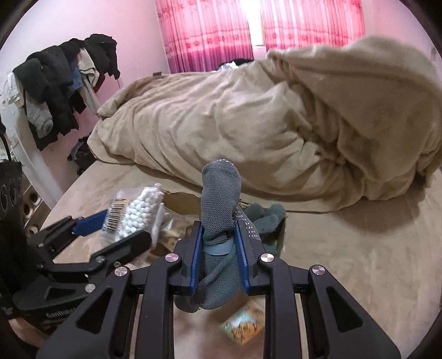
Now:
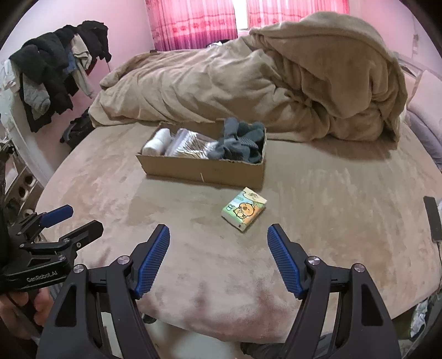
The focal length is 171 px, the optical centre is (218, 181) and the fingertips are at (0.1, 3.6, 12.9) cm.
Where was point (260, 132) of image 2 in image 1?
[275, 219]
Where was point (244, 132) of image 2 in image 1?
[254, 217]
